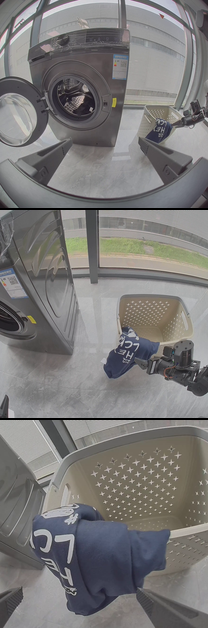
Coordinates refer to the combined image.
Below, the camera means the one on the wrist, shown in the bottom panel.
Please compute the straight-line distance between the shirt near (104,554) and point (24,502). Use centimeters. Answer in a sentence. Measured point to point, the shirt near (104,554) and point (24,502) are 46 centimeters apart.
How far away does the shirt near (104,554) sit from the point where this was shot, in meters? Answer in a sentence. From the lens, the shirt near (104,554) is about 0.13 meters away.
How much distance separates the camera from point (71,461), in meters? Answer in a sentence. The depth of point (71,461) is 0.29 meters.
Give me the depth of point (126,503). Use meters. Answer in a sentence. Looking through the camera, point (126,503) is about 0.45 meters away.
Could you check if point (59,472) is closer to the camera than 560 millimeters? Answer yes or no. yes
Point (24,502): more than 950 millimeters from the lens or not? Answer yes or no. no
